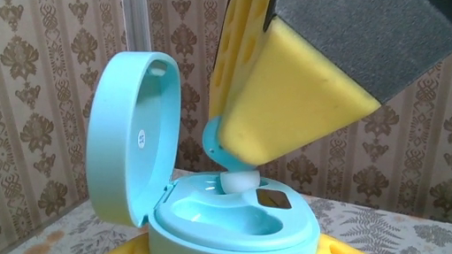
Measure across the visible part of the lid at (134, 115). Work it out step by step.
Real size ≈ 3.6 cm
Endpoints: (124, 224), (141, 52)
Size in pixels = √((141 - 124)² + (224 - 52)²) = 173 px
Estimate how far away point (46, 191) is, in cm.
65.7
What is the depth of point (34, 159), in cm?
62.7
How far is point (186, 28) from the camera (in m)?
0.766
